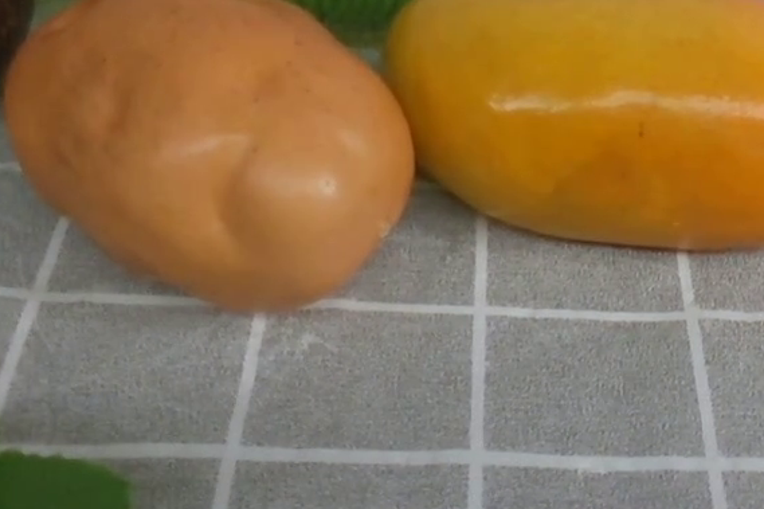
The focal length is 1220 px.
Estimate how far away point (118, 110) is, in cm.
24.1
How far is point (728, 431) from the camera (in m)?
0.257
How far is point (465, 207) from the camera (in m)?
0.301
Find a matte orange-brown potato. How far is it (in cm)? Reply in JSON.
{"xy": [207, 129], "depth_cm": 23.5}
